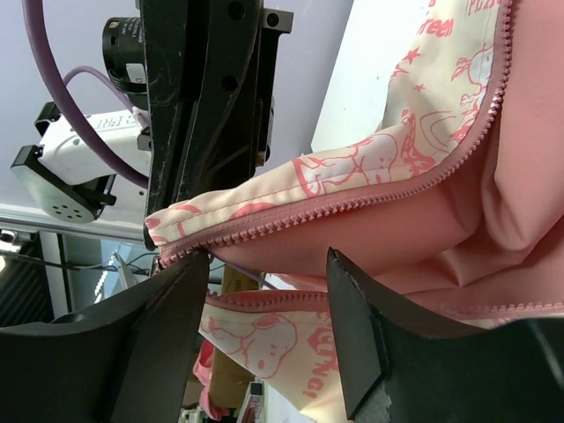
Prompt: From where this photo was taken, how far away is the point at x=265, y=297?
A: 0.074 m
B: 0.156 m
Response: B

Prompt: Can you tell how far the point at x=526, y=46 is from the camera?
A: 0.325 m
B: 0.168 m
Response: B

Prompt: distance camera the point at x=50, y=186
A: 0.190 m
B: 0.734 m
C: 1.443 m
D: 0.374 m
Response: D

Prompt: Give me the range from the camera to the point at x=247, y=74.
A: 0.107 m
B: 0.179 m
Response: B

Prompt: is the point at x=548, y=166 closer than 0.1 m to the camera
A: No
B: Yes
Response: A

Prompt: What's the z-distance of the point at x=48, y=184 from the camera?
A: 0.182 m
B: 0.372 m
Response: B

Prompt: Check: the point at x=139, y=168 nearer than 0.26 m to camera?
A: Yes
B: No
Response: B

